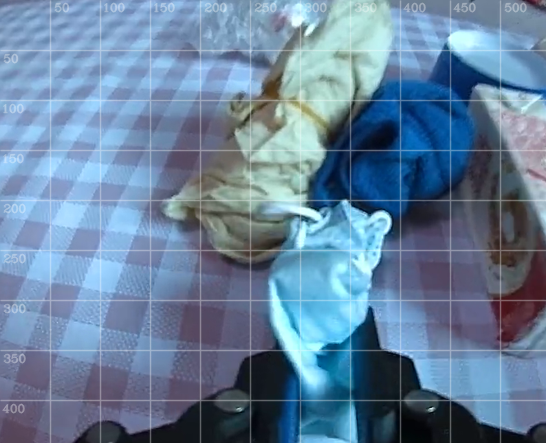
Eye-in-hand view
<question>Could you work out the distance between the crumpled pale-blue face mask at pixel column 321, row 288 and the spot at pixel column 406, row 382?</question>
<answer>2.8 centimetres</answer>
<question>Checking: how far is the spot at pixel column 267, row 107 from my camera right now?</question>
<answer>14.0 centimetres</answer>
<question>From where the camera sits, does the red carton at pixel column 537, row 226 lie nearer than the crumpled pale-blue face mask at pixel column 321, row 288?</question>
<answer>No</answer>
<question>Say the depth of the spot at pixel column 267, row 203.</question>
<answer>14.4 centimetres</answer>
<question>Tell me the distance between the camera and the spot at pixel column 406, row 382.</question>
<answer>8.0 centimetres</answer>
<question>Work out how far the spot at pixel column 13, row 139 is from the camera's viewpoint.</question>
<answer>21.3 centimetres</answer>
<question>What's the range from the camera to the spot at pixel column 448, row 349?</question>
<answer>13.5 centimetres</answer>
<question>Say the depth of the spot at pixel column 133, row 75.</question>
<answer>26.0 centimetres</answer>
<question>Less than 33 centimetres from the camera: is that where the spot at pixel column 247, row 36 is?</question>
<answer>Yes</answer>
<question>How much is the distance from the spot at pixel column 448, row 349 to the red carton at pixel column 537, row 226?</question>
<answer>5.4 centimetres</answer>
